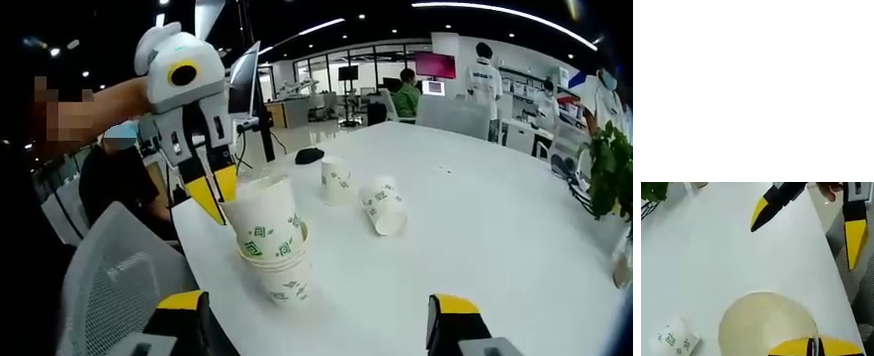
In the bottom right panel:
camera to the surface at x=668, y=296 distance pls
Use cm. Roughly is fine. 37 centimeters.
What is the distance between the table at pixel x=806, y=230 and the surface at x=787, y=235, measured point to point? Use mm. 43 millimeters.
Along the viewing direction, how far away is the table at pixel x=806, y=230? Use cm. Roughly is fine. 35 centimeters.
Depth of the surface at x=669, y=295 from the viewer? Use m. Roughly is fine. 0.37 meters.
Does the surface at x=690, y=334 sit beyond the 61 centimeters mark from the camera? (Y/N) N.
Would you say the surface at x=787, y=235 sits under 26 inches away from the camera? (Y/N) Y.
